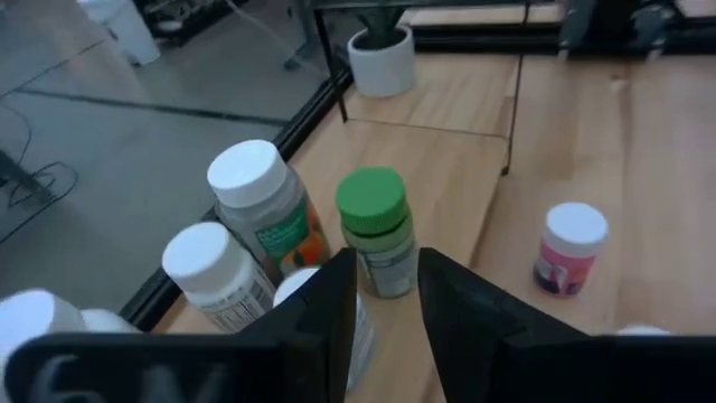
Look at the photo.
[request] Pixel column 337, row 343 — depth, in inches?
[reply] around 2.6 inches
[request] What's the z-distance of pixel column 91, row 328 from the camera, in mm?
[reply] around 185 millimeters
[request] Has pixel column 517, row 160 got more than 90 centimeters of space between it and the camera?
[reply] no
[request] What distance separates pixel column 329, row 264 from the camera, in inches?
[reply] around 3.6 inches
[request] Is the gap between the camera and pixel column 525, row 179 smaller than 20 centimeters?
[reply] no
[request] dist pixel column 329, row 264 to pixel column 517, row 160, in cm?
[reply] around 38.2 centimeters
